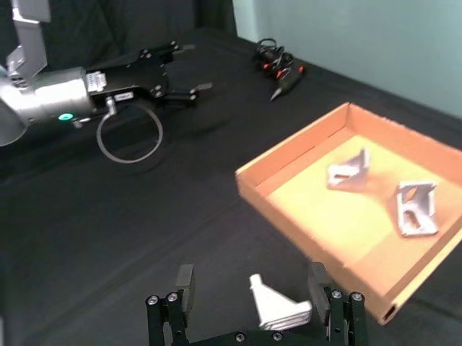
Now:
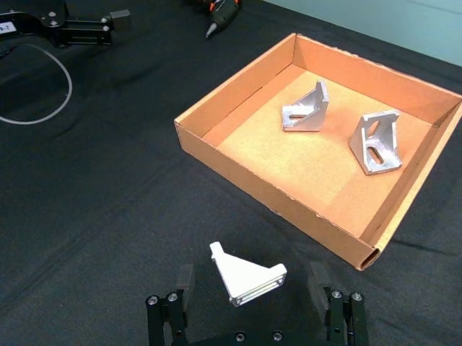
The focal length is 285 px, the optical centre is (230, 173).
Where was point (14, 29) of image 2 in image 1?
[132, 96]
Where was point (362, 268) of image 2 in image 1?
[384, 321]
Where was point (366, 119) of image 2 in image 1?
[402, 186]
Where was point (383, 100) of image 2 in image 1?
[428, 167]
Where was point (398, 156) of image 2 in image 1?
[436, 222]
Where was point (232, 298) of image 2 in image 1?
[262, 323]
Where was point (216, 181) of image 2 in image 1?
[264, 224]
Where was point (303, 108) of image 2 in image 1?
[349, 169]
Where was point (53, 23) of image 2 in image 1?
[157, 94]
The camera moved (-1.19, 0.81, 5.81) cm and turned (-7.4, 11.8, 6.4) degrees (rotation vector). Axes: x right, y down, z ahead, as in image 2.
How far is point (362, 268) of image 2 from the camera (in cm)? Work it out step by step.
Match in image 1: (384, 321)
Lens distortion: small
Without the rotation = (384, 321) rotated by (7.4, -11.8, -6.4) degrees = (321, 255)
Disparity in x = 321 - 362 = -41 px
Pixels from centre = 321 - 230 = 91 px
Depth = (focal length * move right - pixels from centre * move ahead) / disparity = (285 * (-1.19) - 91 * 5.81) / (-41) = (-339.15 - 528.71) / (-41) = -867.86 / (-41) = 21.2 cm
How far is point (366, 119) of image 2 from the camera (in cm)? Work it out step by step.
Match in image 1: (402, 186)
Lens distortion: small
Without the rotation = (402, 186) rotated by (7.4, -11.8, -6.4) degrees = (329, 135)
Disparity in x = 329 - 366 = -37 px
Pixels from centre = 329 - 230 = 99 px
Depth = (focal length * move right - pixels from centre * move ahead) / disparity = (285 * (-1.19) - 99 * 5.81) / (-37) = (-339.15 - 575.19) / (-37) = -914.34 / (-37) = 24.7 cm
